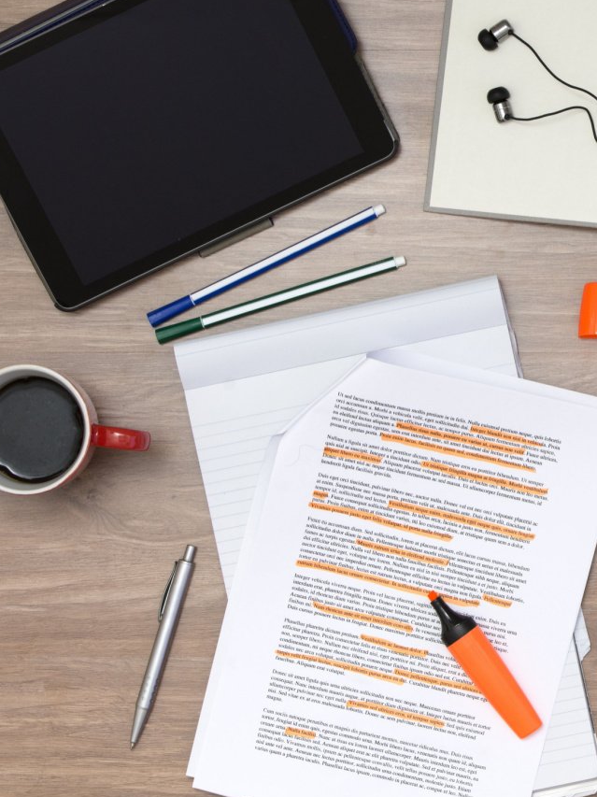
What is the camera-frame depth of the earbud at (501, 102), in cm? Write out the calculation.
Opposite edges: (497, 87), (502, 123)
True span across the line of sight: about 3.3 cm
Span in the image = sqrt((502 - 497)^2 + (123 - 87)^2) = 36 px
Focal length: about 900 px
Distance = focal length * true span / span in the image = 900 * 3.3 / 36 = 82.5 cm
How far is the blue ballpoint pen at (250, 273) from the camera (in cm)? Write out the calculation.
Opposite edges: (149, 321), (383, 206)
True span across the line of sight: about 23.7 cm
Span in the image = sqrt((383 - 149)^2 + (321 - 206)^2) = 261 px
Distance = focal length * true span / span in the image = 900 * 23.7 / 261 = 81.7 cm
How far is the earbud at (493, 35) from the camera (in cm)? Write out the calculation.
Opposite edges: (480, 45), (510, 23)
True span across the line of sight: about 3.3 cm
Span in the image = sqrt((510 - 480)^2 + (45 - 23)^2) = 37 px
Distance = focal length * true span / span in the image = 900 * 3.3 / 37 = 80.3 cm
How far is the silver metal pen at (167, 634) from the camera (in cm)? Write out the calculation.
Opposite edges: (191, 545), (130, 747)
True span across the line of sight: about 18.8 cm
Span in the image = sqrt((191 - 130)^2 + (747 - 545)^2) = 211 px
Distance = focal length * true span / span in the image = 900 * 18.8 / 211 = 80.2 cm
